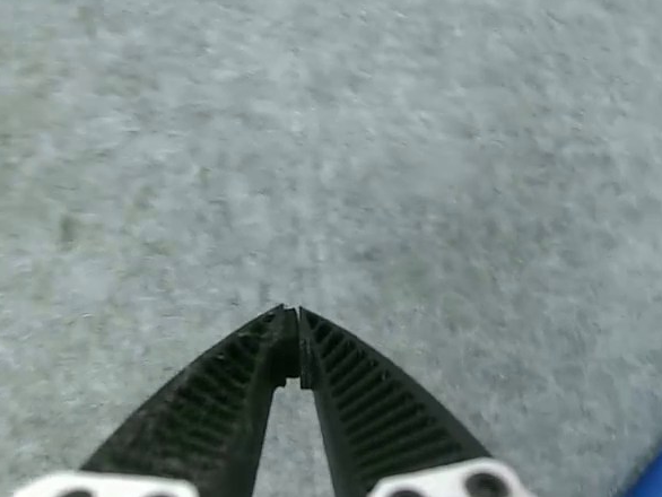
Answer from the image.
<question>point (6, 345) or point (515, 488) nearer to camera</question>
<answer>point (515, 488)</answer>
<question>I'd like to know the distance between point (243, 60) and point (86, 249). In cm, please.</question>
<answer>about 10.3 centimetres</answer>
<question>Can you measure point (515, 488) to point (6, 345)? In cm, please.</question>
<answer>about 19.1 centimetres</answer>
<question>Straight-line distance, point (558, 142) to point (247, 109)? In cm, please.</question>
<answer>about 13.9 centimetres</answer>
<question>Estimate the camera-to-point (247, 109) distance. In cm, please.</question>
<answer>about 22.0 centimetres</answer>
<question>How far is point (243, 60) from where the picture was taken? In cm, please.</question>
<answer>about 22.4 centimetres</answer>
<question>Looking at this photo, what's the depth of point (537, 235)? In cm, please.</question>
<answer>about 22.3 centimetres</answer>
